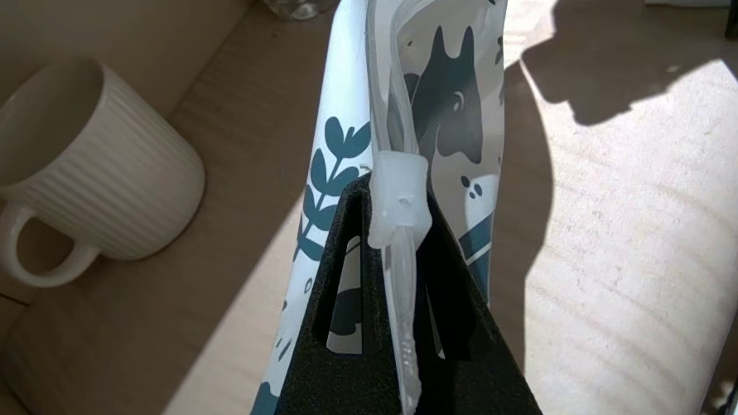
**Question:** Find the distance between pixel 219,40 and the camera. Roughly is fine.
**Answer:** Pixel 219,40 sits 42 centimetres from the camera.

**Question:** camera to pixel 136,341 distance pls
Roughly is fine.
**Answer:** The depth of pixel 136,341 is 31 centimetres.

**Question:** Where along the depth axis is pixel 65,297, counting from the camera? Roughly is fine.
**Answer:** Pixel 65,297 sits 35 centimetres from the camera.

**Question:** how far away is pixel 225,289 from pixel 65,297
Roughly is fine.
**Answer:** The straight-line distance between pixel 65,297 and pixel 225,289 is 13 centimetres.

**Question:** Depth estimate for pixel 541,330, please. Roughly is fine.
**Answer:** In camera coordinates, pixel 541,330 has a depth of 24 centimetres.

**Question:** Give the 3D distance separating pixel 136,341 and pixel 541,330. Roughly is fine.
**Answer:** Straight-line distance, pixel 136,341 to pixel 541,330: 22 centimetres.

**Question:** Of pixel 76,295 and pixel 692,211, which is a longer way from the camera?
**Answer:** For pixel 76,295 versus pixel 692,211, the deeper object is pixel 76,295.

